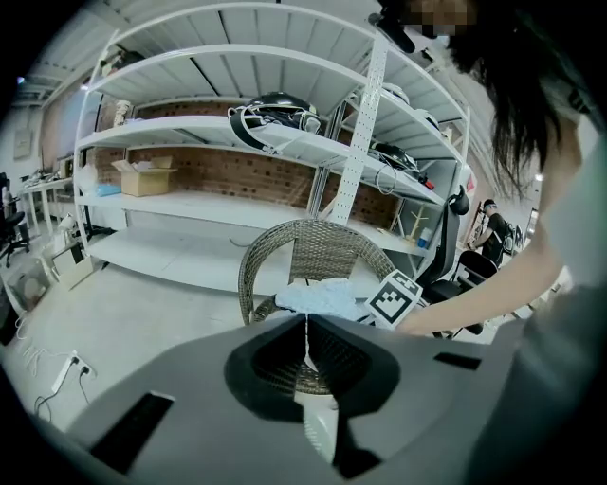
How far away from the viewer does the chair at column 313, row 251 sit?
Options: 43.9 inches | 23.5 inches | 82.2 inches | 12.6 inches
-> 23.5 inches
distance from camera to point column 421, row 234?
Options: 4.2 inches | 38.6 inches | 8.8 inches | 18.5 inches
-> 38.6 inches
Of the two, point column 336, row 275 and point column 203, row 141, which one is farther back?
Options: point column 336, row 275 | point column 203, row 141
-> point column 203, row 141
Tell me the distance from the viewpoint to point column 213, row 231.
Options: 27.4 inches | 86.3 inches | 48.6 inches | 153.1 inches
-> 48.6 inches
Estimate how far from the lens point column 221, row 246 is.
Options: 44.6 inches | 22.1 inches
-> 44.6 inches
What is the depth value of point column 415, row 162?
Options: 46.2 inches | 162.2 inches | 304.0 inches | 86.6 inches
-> 46.2 inches
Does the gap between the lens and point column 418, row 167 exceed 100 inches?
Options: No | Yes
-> No
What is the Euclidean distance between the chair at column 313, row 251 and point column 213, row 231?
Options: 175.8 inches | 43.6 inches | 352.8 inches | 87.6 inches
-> 43.6 inches
